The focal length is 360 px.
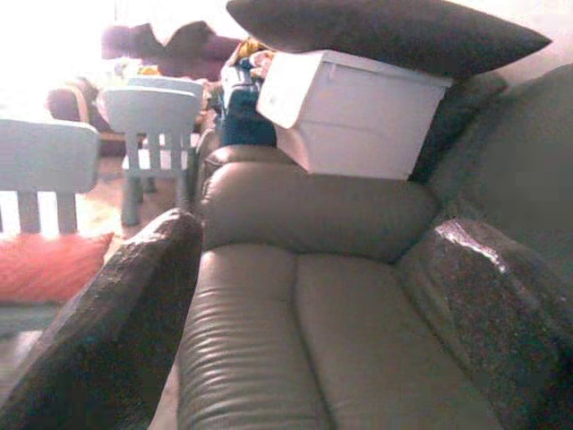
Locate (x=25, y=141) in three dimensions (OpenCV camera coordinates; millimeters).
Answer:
(-677, -177, 930)

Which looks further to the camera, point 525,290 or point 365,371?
point 365,371

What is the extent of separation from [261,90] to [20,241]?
2.642 ft

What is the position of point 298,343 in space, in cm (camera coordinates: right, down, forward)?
(2.0, 24.7, 67.1)

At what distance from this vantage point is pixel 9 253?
0.846 meters

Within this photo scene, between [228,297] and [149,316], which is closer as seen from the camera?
[149,316]

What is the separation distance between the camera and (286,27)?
2.988ft

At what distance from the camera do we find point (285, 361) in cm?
62.0

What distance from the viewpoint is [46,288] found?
2.712ft

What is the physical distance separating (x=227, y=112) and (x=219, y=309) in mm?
792

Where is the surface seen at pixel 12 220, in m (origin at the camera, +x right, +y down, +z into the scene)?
(-0.748, 0.030, 0.978)

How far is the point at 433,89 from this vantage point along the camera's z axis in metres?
0.996

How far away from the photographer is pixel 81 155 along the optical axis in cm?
97.8

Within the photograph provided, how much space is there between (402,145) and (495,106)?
253 millimetres

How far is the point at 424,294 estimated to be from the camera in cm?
79.1

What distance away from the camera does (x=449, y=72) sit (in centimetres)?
92.1

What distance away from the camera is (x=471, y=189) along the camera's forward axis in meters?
0.813

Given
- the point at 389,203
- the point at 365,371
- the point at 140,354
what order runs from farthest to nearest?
the point at 389,203 → the point at 365,371 → the point at 140,354

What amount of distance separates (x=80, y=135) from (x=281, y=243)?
24.06 inches

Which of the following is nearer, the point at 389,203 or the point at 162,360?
the point at 162,360

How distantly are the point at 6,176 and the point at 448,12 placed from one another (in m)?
1.159

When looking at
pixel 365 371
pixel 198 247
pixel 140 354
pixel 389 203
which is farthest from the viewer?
pixel 389 203

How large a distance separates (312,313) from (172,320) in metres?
0.690
